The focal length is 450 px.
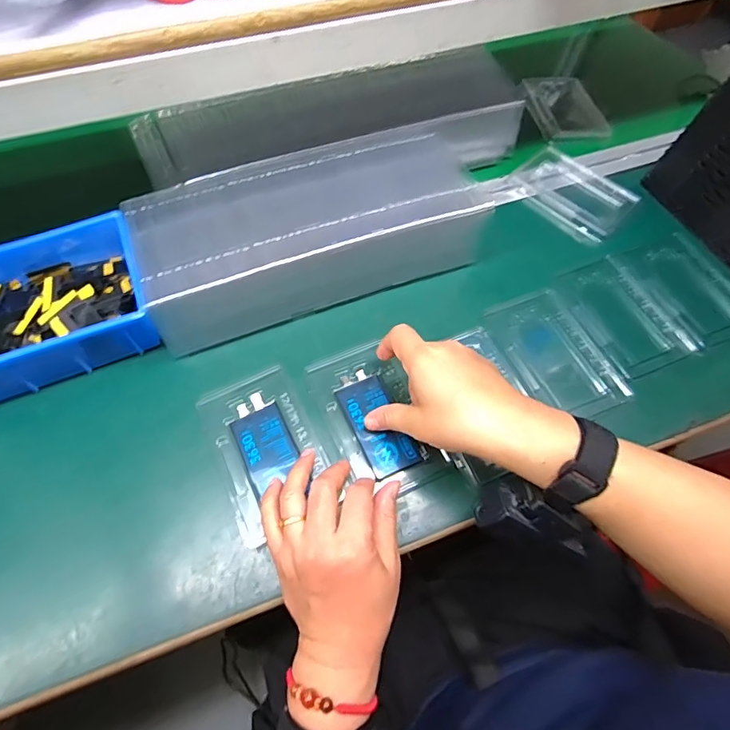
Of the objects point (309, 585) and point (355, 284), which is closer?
point (309, 585)

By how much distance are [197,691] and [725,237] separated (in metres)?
1.227

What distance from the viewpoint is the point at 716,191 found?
0.507 m

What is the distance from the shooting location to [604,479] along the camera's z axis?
0.302m

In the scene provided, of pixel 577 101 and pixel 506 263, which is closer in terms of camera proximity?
pixel 506 263

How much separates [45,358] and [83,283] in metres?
0.082

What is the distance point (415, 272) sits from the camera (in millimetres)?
465

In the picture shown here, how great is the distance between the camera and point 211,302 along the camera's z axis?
0.369m

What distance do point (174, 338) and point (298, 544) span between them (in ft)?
0.658

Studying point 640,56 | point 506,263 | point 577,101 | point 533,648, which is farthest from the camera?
point 640,56

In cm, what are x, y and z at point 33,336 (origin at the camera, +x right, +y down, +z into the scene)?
(-30.0, -2.6, 38.2)

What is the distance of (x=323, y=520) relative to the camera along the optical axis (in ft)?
1.044

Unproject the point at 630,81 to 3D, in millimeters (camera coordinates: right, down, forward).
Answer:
(447, -488, 769)

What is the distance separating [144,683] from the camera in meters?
0.935

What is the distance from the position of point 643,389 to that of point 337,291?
29.5cm

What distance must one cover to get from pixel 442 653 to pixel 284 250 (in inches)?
15.28

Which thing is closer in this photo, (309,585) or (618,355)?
(309,585)

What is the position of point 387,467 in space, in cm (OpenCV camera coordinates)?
(1.6, 8.2, 38.5)

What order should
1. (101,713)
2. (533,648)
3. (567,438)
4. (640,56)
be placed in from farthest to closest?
1. (101,713)
2. (640,56)
3. (533,648)
4. (567,438)

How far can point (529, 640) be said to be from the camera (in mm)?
441

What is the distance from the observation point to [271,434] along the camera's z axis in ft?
1.263

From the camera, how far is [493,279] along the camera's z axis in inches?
19.06

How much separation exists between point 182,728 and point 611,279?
1152mm
